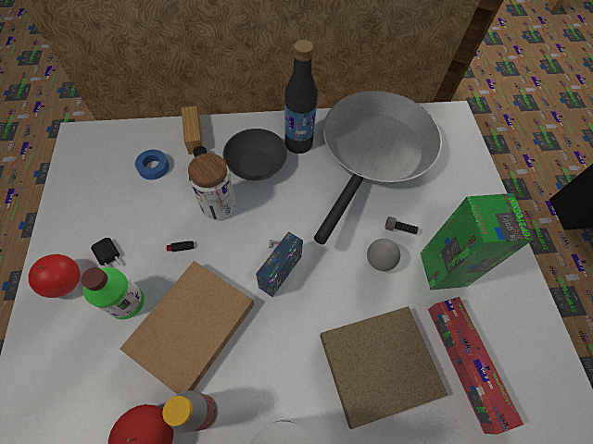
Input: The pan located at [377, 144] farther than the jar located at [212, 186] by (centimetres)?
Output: 18.9
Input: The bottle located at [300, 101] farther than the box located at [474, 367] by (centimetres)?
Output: 10.0
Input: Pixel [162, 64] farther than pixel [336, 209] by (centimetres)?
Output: 21.9
